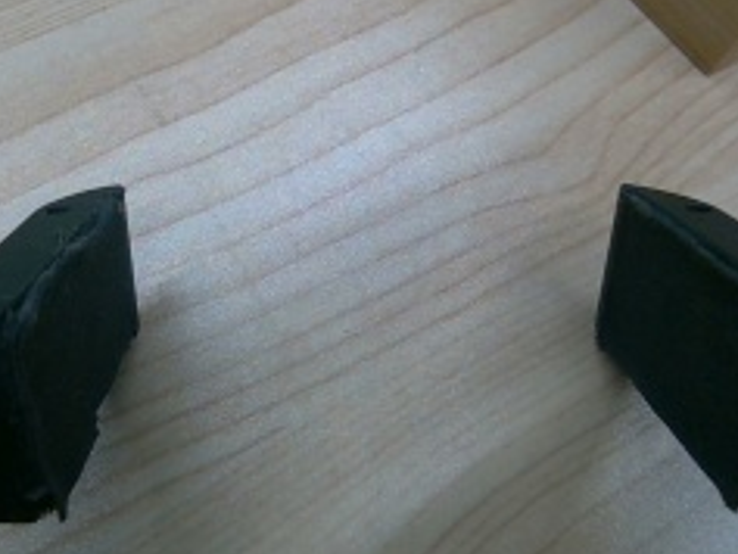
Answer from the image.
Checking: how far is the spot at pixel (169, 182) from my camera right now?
approx. 4.4 inches
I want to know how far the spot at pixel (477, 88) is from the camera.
approx. 4.9 inches
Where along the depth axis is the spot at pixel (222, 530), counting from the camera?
approx. 3.6 inches
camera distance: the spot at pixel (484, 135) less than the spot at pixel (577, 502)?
no
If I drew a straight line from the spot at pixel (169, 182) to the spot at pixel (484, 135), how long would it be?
approx. 2.2 inches
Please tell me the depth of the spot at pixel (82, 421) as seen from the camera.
approx. 3.0 inches
